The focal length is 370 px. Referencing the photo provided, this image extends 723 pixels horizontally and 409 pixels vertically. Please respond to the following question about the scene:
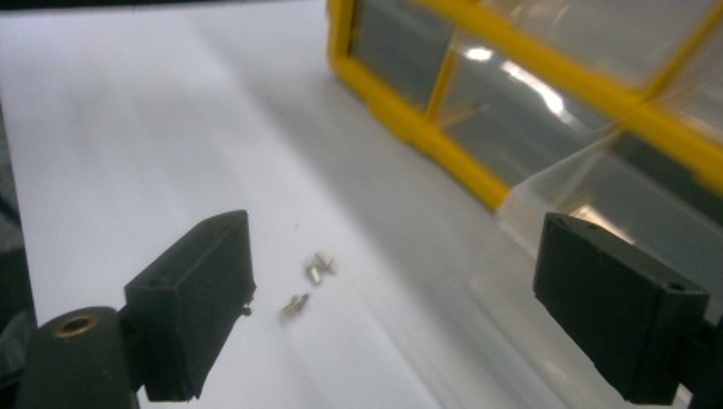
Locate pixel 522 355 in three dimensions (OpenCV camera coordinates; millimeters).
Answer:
(93, 87, 212)

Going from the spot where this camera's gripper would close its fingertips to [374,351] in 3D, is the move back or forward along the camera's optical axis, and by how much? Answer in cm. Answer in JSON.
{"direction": "forward", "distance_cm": 8.8}

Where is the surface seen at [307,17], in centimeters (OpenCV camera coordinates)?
(-6.6, -23.2, 46.0)

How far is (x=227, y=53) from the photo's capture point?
1.235 feet

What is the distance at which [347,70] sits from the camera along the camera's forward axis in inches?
13.86

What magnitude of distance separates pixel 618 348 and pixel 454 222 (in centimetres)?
20.4

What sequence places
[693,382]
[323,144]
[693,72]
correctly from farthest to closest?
[323,144]
[693,72]
[693,382]

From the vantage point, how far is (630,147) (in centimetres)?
19.2

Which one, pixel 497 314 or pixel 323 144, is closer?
pixel 497 314

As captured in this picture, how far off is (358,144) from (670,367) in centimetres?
26.8

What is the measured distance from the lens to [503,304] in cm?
21.0

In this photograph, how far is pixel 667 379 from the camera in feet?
0.22

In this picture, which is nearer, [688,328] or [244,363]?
[688,328]

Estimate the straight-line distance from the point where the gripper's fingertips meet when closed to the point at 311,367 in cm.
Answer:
11.5

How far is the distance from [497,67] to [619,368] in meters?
0.20

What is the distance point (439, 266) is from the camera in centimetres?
24.5

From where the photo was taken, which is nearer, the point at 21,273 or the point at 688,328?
the point at 688,328

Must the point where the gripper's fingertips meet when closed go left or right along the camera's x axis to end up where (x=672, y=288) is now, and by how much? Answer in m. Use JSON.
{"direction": "right", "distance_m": 0.046}

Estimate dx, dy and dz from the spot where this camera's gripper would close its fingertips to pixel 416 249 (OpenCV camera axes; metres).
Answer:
(0.029, 0.024, 0.140)

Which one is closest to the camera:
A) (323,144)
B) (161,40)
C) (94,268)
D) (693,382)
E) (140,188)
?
(693,382)

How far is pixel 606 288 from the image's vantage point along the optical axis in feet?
0.25

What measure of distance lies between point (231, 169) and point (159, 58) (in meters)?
0.17

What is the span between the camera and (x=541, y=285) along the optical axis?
0.318 feet

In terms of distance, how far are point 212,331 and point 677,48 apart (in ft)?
0.73

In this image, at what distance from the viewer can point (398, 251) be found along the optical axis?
24.8 centimetres

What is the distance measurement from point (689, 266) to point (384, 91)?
24.8 cm

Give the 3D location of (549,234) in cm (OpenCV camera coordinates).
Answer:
(4.8, 0.8, 9.3)
